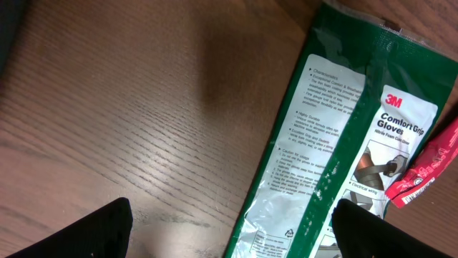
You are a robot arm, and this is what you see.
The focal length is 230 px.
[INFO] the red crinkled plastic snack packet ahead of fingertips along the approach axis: 4 inches
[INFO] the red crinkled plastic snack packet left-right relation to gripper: right
